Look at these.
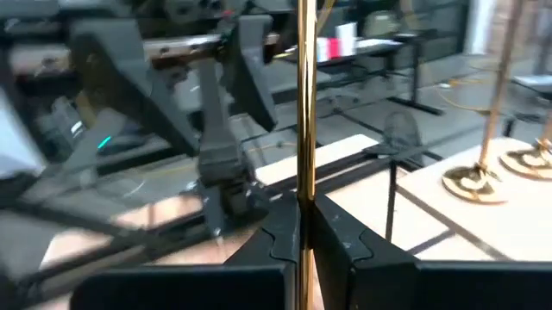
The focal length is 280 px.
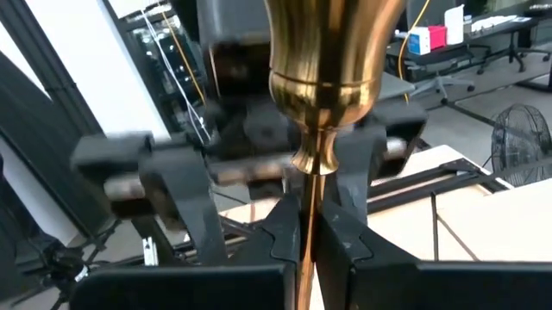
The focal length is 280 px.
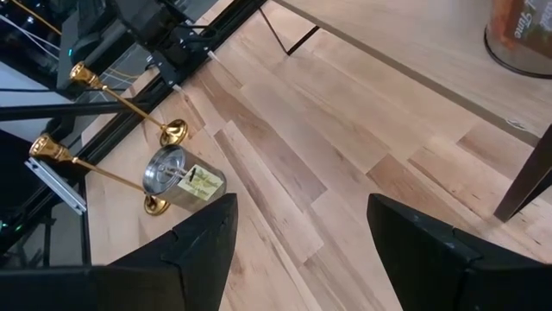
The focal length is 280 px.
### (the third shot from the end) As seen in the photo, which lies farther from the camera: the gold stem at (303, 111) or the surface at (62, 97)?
the surface at (62, 97)

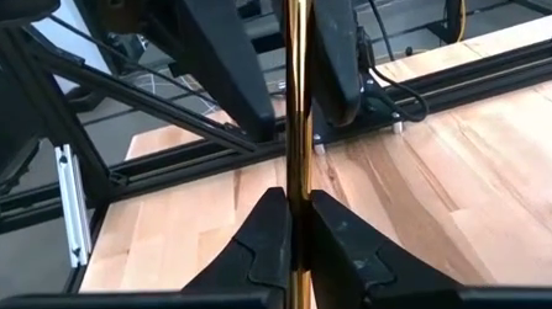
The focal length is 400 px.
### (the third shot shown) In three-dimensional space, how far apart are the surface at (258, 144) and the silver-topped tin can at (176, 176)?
~0.135 m

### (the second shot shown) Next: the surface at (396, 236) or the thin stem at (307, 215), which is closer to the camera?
the thin stem at (307, 215)

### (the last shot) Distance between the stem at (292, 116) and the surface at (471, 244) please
~0.338 m

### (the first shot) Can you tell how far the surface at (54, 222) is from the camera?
~0.383 m

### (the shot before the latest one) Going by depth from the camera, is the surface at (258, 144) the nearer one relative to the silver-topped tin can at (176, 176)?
no

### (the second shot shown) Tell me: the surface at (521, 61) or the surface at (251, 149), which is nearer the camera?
the surface at (251, 149)

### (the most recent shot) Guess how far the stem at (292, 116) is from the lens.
~0.092 m

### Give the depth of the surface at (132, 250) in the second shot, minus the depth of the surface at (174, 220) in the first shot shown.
1.745 m

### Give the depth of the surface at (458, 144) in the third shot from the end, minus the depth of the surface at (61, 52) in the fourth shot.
1.769 m

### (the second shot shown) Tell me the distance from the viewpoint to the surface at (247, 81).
~0.144 m

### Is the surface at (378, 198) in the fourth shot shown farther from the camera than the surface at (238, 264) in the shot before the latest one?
yes

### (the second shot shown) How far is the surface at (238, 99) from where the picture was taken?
~0.153 m

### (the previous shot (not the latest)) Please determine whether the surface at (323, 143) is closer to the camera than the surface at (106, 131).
yes

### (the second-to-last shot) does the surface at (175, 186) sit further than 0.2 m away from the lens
yes

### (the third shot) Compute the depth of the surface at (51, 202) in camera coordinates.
~0.671 m

